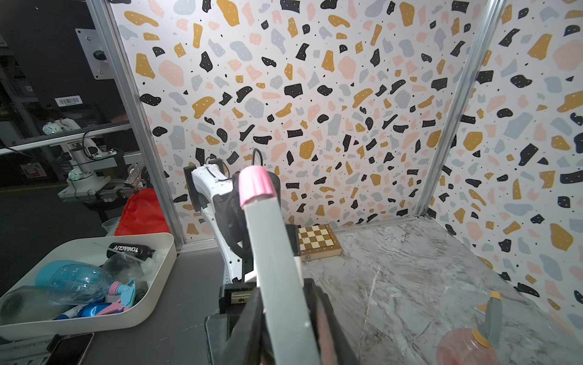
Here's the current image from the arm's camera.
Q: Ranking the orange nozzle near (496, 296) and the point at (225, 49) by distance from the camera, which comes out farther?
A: the point at (225, 49)
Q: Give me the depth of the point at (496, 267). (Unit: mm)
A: 666mm
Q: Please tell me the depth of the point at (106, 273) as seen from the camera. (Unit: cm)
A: 53.9cm
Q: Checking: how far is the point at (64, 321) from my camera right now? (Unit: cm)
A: 46.7cm
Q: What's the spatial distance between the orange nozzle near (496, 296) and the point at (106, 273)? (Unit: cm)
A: 88.4cm
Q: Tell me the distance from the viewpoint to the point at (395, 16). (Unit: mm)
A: 583mm
